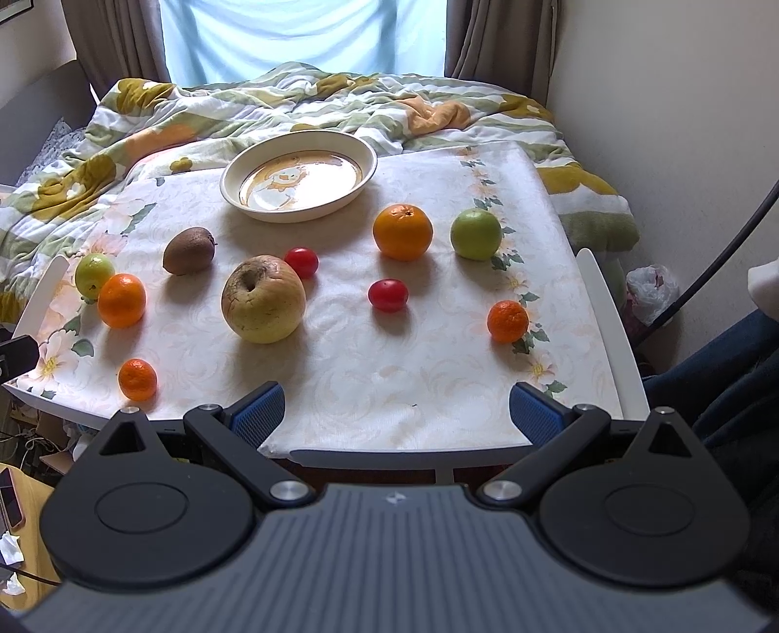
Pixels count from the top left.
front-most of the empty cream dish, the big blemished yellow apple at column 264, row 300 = The big blemished yellow apple.
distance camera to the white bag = 68 cm.
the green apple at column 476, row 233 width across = 5 cm.
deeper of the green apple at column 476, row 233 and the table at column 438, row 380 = The green apple.
